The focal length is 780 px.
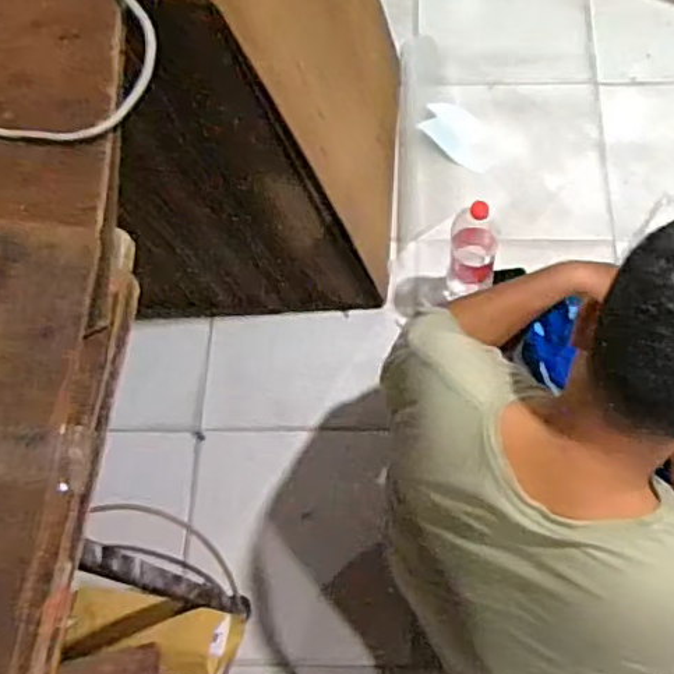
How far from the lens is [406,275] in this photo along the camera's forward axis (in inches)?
61.91

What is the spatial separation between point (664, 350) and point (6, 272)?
58.5 centimetres

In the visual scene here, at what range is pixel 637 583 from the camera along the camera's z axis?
770mm

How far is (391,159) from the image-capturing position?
1.622 meters

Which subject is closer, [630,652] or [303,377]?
[630,652]

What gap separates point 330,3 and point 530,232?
60.6 cm

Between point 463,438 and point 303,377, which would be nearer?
point 463,438

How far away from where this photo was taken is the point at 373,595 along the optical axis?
132.5 centimetres

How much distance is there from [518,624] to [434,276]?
82.5cm

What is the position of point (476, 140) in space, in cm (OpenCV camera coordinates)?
(30.4, -41.9, 165.0)

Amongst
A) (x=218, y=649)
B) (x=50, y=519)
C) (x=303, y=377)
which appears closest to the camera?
(x=50, y=519)

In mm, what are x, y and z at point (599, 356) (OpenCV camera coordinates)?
(250, 18, 718)

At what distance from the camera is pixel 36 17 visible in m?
0.818

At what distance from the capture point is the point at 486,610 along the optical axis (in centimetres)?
87.1

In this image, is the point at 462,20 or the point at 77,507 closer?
the point at 77,507

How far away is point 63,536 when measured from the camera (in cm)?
63.9

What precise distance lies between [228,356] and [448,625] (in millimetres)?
741

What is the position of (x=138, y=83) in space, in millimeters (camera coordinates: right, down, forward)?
(-188, -248, 788)

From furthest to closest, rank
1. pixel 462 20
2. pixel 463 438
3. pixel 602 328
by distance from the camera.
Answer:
pixel 462 20 > pixel 463 438 > pixel 602 328

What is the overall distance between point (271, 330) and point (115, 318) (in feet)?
2.855

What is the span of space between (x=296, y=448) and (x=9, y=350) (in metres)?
0.833

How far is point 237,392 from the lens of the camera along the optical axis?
1527 mm

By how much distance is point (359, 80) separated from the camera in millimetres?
1383
